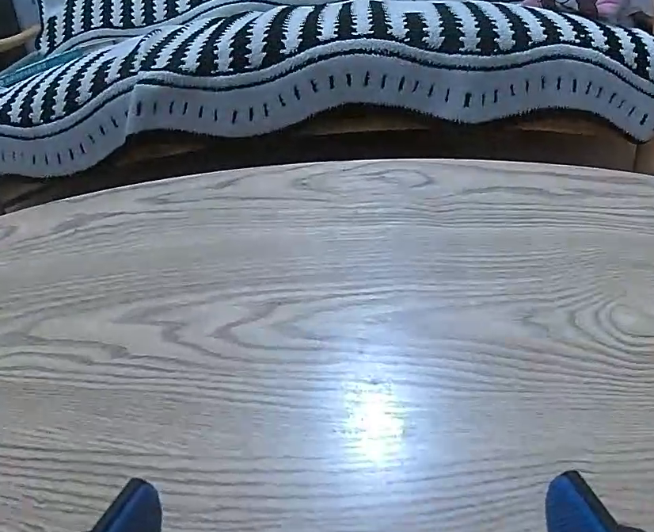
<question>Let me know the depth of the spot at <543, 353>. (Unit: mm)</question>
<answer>251 mm or so.</answer>
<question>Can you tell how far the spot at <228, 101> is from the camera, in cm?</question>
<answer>That's 86.0 cm.</answer>
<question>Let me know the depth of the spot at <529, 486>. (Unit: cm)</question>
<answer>About 19.2 cm from the camera.</answer>
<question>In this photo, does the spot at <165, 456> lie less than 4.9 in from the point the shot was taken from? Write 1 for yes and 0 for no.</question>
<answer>0</answer>
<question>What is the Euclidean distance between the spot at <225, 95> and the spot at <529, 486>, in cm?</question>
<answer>I get 83.2 cm.</answer>
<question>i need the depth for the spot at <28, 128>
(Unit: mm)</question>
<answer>Looks like 881 mm.</answer>
